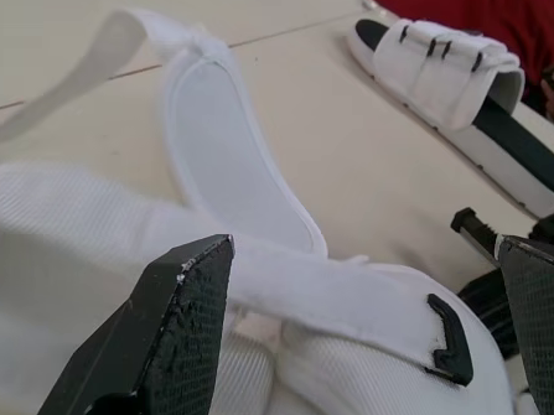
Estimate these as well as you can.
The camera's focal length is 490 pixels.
Q: what depth is the spot at (x=73, y=242) at
A: 10.5 centimeters.
Q: what depth is the spot at (x=528, y=351) at
A: 8.8 centimeters.
Q: what depth is the spot at (x=234, y=104) at
A: 16.2 centimeters.
Q: what depth is the spot at (x=301, y=380) at
A: 11.0 centimeters.
Q: what depth is the spot at (x=343, y=216) at
A: 26.4 centimeters.
Q: what depth is the spot at (x=400, y=333) at
A: 12.6 centimeters.
Q: What distance separates the spot at (x=107, y=46) from the camera?
A: About 15.4 centimeters from the camera.
Q: Between the spot at (x=301, y=380) and the spot at (x=107, y=46), what's the distance?
A: About 11.4 centimeters apart.
